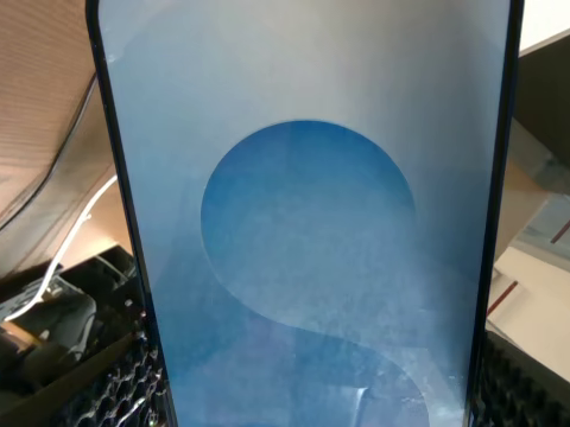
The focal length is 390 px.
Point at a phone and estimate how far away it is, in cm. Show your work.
Location: (308, 113)
Edge pixels: (127, 213), (496, 213)
Apparent size = 496 - 127 = 369 px
Real size: about 7.6 cm
Distance from the camera = focal length * real size / apparent size = 390 * 7.6 / 369 = 8.0 cm
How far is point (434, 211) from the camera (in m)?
0.078
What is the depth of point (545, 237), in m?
3.018
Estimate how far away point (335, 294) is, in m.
0.085
